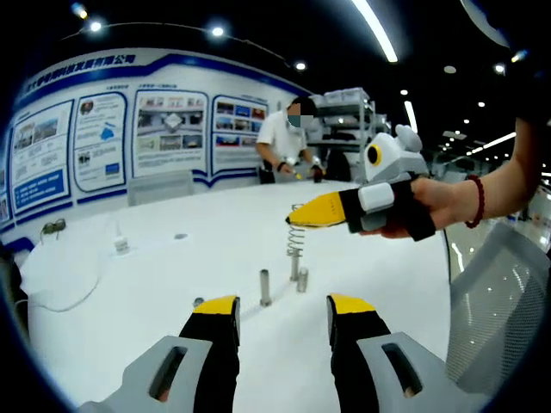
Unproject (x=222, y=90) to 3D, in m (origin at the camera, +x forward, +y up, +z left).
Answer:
(2.005, 1.635, 0.775)

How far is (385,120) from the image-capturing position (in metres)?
2.888

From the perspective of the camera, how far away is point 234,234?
1.573 feet

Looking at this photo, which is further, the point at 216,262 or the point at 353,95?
the point at 353,95

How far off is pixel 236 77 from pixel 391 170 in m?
2.781

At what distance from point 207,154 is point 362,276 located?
228.9cm

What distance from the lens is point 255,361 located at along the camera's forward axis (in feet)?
0.474

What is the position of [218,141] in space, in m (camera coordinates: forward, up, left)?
(2.193, 0.916, 0.809)

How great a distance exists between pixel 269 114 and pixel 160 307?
2999mm

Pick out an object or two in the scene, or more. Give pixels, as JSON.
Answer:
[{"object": "spring", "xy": [294, 240]}]

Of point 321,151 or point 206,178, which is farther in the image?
point 321,151

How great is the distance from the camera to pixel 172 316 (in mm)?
191

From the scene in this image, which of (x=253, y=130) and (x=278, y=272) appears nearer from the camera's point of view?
(x=278, y=272)

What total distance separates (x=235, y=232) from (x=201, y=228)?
4.53 inches

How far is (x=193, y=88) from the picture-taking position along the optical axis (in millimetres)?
1711

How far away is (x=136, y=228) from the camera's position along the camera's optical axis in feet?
1.562

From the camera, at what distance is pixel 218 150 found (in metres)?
2.228

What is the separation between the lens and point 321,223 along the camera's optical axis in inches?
6.11
